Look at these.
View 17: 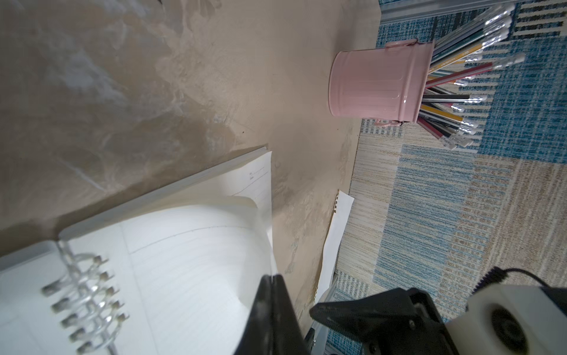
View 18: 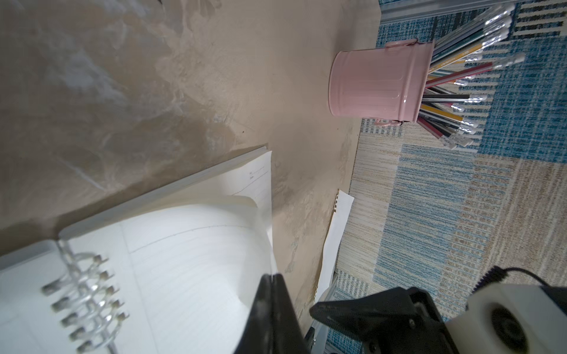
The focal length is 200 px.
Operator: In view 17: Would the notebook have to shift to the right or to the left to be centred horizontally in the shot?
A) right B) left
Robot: A
